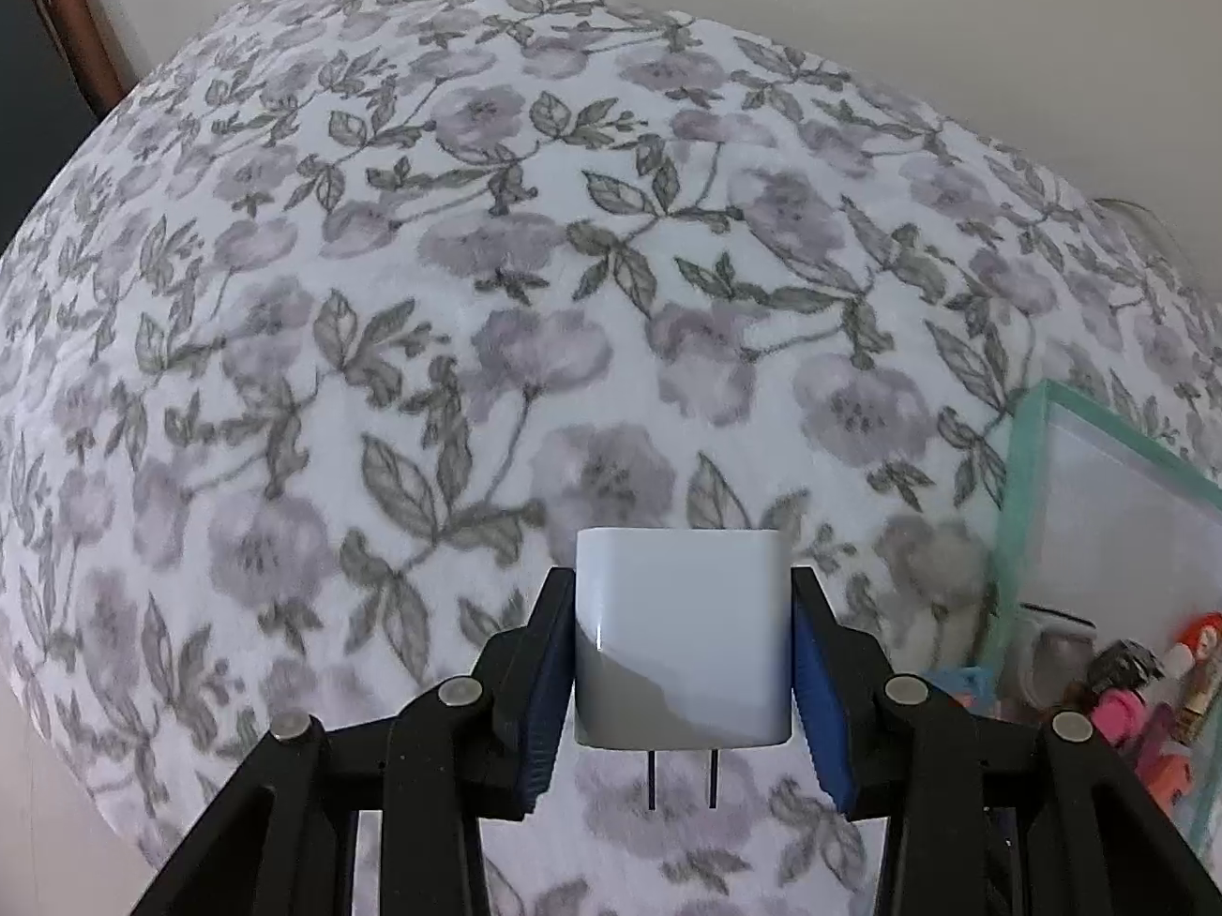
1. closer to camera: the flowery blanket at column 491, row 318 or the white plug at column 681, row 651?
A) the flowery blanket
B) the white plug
B)
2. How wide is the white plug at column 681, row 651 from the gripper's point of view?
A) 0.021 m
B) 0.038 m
B)
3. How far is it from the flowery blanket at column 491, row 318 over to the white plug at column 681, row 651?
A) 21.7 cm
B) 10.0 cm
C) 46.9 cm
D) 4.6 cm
A)
